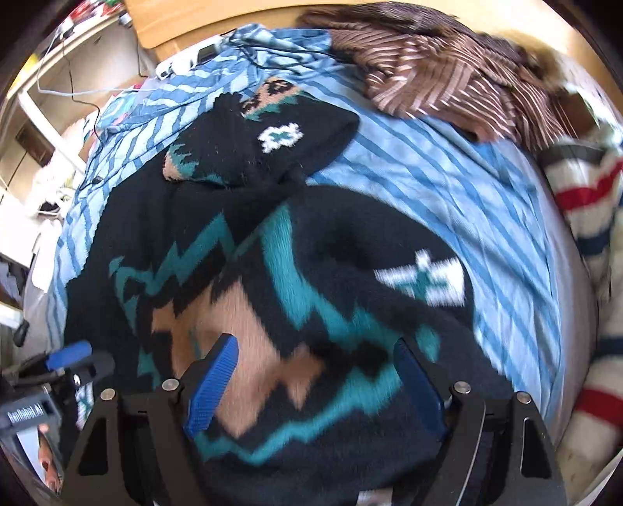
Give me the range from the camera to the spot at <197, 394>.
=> The spot at <197, 394> appears at a camera distance of 2.6 inches.
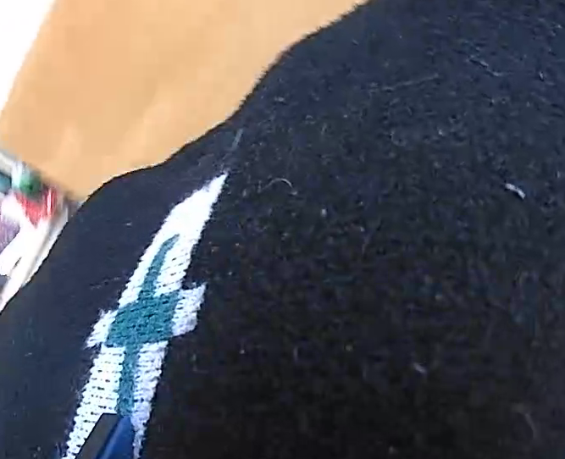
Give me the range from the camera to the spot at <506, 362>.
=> The spot at <506, 362> appears at a camera distance of 3.3 inches.
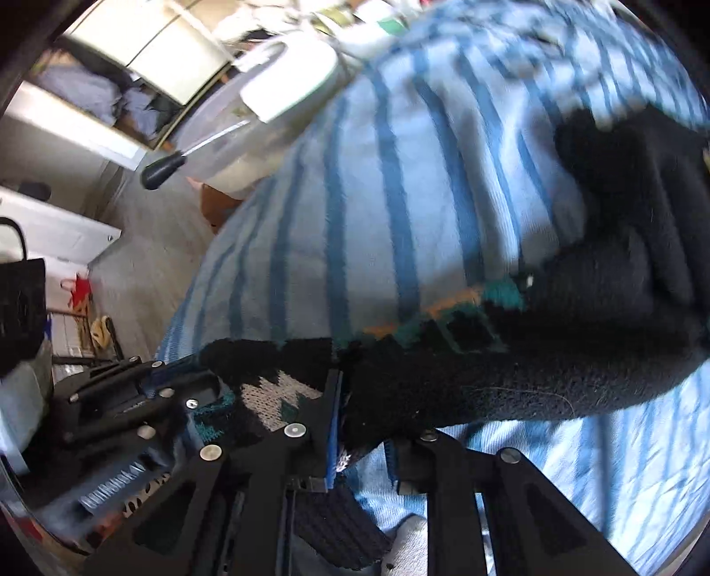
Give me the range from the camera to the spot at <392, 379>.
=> The spot at <392, 379> appears at a camera distance of 3.8 inches.
